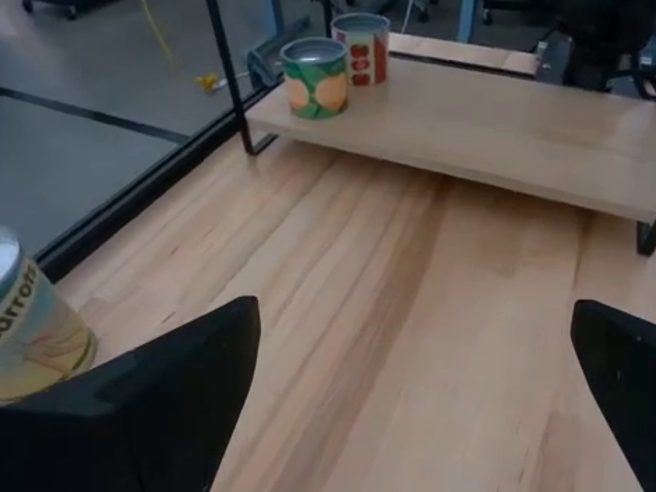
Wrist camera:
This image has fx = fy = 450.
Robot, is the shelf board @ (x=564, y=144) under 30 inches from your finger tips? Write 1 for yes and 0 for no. 1
